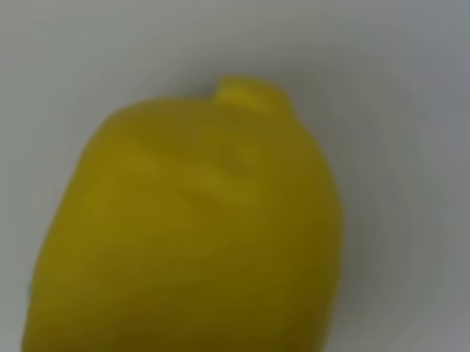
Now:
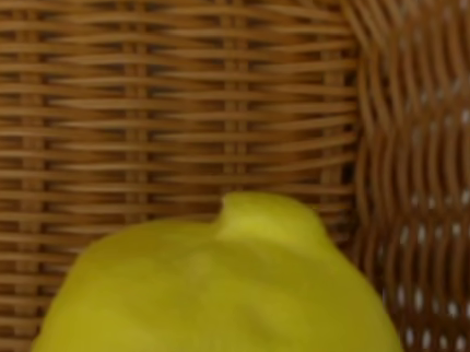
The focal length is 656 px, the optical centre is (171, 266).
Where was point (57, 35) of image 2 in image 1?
out of view
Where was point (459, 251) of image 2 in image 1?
out of view
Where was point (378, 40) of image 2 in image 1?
out of view
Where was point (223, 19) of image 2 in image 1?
out of view
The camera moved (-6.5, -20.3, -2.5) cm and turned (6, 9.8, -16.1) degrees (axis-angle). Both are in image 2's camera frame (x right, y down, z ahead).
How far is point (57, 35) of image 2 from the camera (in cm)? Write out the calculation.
Same point in image 1: out of view, so can't triangulate
Depth by eye ≈ 16.3 cm
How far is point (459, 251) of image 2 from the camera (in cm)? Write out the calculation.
Same point in image 1: out of view, so can't triangulate
Depth by eye ≈ 14.1 cm
